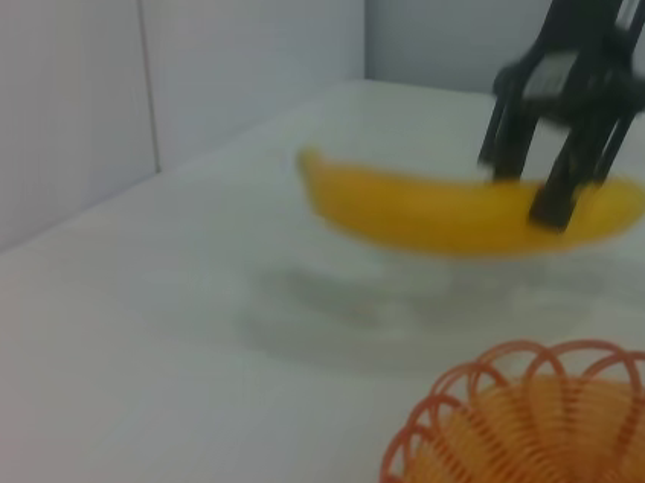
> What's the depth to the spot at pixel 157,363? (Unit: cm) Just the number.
46.6
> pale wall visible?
yes
